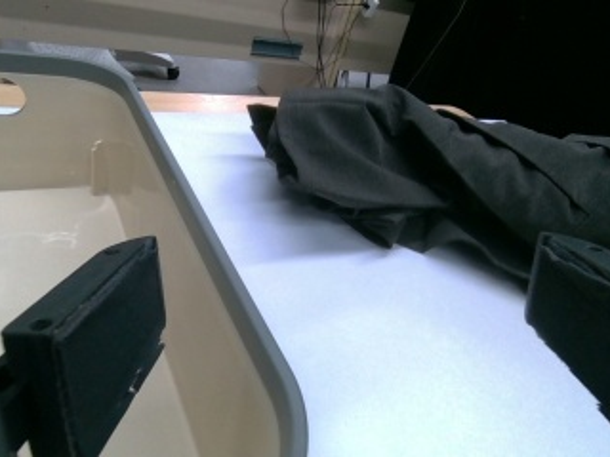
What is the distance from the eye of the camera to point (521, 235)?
0.327m

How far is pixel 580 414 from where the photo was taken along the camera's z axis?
25.4 cm

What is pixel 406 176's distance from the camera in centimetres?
34.3

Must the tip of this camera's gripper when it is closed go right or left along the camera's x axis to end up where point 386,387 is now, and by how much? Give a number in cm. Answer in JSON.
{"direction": "right", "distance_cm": 3.7}

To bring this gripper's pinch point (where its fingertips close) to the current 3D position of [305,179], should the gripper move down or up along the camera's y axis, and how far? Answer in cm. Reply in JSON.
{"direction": "up", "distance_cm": 3.9}

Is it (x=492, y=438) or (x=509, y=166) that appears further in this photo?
(x=509, y=166)

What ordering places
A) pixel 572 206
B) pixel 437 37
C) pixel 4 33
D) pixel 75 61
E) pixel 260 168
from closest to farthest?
pixel 75 61 < pixel 572 206 < pixel 260 168 < pixel 4 33 < pixel 437 37

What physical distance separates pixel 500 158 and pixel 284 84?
1.799m

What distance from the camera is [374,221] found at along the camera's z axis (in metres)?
0.308

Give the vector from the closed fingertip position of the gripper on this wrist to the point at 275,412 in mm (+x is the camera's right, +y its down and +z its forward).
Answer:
(-17, 44, 1)

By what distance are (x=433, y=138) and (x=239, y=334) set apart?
25.1 centimetres

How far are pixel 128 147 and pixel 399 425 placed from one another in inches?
8.51

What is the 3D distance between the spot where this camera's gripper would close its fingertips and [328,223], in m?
0.227

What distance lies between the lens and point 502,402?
246 mm

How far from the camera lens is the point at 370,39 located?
172.6 cm

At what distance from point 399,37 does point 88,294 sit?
1.958 metres

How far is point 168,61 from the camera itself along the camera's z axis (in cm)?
199.7

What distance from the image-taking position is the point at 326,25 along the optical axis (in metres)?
1.595

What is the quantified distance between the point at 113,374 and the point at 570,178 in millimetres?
341

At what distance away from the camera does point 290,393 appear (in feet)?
0.376

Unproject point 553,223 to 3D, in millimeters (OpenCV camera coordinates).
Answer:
(188, -4, 312)

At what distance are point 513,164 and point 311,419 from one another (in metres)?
0.244

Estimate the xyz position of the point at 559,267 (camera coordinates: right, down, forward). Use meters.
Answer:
(0.051, 0.008, 0.083)

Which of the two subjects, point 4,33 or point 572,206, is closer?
point 572,206

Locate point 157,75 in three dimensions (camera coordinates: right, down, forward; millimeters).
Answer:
(-727, -756, 2022)

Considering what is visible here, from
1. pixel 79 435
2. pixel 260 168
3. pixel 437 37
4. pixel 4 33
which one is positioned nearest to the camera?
pixel 79 435

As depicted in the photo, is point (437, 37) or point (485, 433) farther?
point (437, 37)
